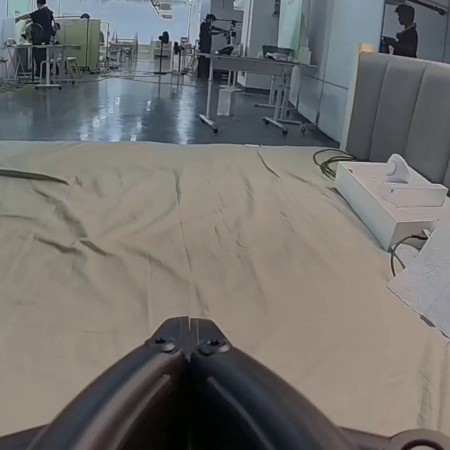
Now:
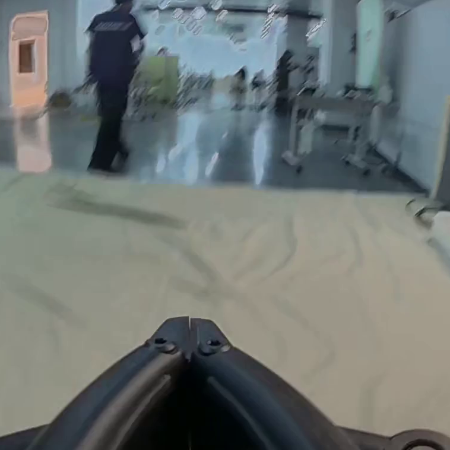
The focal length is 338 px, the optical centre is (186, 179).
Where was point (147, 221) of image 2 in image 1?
[28, 179]
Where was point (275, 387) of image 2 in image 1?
on the gripper
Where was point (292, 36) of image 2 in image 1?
[216, 1]
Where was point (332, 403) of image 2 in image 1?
hidden
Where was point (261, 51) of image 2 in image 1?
[185, 17]
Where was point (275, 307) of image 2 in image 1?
[144, 260]
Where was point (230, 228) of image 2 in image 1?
[113, 182]
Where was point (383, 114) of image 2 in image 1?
[303, 75]
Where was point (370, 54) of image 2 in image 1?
[291, 16]
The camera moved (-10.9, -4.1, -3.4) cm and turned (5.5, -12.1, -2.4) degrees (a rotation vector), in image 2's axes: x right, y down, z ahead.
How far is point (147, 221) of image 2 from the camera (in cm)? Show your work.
In image 1: (28, 179)
Lens distortion: too large to triangulate
Depth by eye ≈ 81.0 cm
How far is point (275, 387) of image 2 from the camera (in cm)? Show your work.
In image 1: it moves with the camera, so can't triangulate
Depth by eye ≈ 6.7 cm
